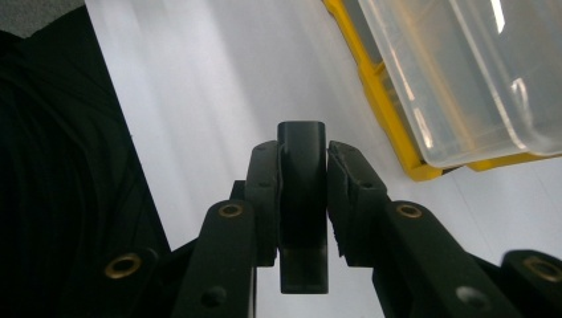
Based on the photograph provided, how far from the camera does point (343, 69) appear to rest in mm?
372

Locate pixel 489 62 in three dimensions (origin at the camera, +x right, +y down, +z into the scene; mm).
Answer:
(146, -67, 198)

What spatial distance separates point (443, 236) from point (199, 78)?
1.152 feet

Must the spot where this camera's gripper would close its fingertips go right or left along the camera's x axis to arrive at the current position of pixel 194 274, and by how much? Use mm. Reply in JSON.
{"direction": "left", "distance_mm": 25}

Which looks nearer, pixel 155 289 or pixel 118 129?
pixel 155 289

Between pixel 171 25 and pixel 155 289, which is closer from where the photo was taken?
pixel 155 289

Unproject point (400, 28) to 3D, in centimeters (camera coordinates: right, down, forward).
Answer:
(11.2, -12.2, 26.4)

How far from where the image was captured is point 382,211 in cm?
7.4

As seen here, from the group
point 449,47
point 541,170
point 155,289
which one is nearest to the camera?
point 155,289

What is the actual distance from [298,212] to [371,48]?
293 mm

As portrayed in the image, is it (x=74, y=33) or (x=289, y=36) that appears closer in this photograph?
(x=289, y=36)

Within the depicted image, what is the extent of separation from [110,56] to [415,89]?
0.361 metres

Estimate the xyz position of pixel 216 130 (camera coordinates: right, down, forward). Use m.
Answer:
(-0.077, -0.036, 0.353)

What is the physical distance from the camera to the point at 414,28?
9.87 inches

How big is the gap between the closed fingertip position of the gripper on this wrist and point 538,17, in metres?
0.171

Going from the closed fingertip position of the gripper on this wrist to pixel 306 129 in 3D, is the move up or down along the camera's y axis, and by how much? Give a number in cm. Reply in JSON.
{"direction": "up", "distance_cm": 1.9}

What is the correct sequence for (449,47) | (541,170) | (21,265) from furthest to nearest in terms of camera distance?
1. (541,170)
2. (21,265)
3. (449,47)

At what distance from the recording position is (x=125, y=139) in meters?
0.422

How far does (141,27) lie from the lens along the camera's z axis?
37.0 cm

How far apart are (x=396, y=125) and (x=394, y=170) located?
2.22 inches

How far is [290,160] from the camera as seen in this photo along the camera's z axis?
9.9cm

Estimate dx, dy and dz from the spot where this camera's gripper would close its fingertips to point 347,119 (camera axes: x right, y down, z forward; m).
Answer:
(0.077, -0.058, 0.249)

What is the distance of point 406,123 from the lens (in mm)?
327

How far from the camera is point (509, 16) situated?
0.175m

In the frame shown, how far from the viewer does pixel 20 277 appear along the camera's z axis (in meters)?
0.333

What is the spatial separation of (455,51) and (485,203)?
8.73 inches

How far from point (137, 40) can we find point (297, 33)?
20.7 centimetres
